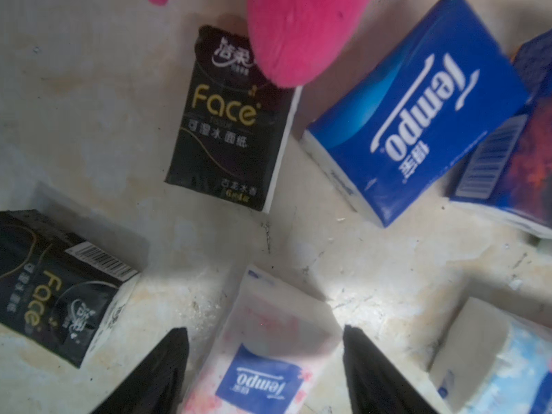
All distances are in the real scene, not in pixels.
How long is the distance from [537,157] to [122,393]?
6.46 inches

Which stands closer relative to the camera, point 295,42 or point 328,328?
point 295,42

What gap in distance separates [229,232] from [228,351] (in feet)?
0.172

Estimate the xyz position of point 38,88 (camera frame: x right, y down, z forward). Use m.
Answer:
(-0.119, -0.056, 0.112)

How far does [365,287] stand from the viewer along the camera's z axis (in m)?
0.131

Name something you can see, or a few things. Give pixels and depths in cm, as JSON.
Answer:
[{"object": "black packet", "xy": [233, 125], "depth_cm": 9.4}, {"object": "pink-and-white packet", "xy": [264, 359], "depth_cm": 10.1}]

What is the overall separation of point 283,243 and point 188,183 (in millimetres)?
58

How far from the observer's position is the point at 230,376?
10.2 cm

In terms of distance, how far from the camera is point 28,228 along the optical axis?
103mm

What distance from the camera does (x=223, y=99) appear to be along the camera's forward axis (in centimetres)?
9.3

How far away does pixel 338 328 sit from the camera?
0.365 feet

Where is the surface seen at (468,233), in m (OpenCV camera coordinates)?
(0.105, 0.014, 0.130)

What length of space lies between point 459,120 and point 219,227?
4.50 inches

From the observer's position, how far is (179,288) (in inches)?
5.03

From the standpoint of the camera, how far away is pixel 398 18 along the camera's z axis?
4.52 inches

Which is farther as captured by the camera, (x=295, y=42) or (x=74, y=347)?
(x=74, y=347)

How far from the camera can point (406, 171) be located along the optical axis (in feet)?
0.305

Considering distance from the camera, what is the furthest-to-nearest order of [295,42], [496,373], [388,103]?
[496,373] > [388,103] > [295,42]
